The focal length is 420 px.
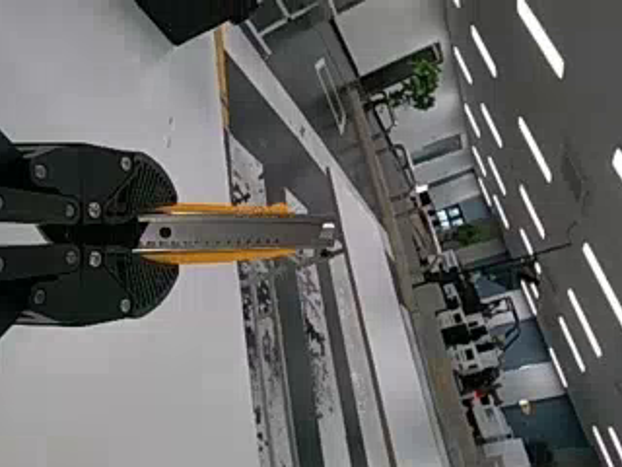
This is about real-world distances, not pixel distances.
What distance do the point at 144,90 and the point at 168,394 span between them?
1.259ft

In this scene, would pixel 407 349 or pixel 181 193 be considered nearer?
pixel 181 193

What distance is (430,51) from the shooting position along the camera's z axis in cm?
998.8

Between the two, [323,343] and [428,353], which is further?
[428,353]

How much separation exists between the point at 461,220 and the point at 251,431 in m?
12.358

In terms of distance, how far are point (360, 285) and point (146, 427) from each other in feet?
3.123

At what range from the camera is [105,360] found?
1.196 ft

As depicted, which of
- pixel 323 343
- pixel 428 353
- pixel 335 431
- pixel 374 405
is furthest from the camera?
pixel 428 353

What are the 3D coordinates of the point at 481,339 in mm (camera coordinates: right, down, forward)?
(3815, 2381, 9469)

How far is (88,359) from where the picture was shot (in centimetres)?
34.9

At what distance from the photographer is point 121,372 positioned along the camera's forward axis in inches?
14.75

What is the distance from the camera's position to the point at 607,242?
5.214m

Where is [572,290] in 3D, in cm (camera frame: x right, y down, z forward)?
(469.0, 103.0, 754.5)

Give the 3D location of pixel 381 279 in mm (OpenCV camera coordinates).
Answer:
(264, 170, 1576)

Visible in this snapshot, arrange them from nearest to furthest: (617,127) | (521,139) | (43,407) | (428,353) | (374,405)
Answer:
(43,407) < (374,405) < (617,127) < (428,353) < (521,139)

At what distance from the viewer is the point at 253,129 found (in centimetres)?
305.3

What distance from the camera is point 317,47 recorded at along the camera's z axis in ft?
23.314

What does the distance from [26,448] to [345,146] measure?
6349mm

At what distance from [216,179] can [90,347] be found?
353mm

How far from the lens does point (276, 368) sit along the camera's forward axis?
2.154 metres

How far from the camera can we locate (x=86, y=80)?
46.0 centimetres

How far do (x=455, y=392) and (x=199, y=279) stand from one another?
776.4cm

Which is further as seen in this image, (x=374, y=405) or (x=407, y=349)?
(x=374, y=405)
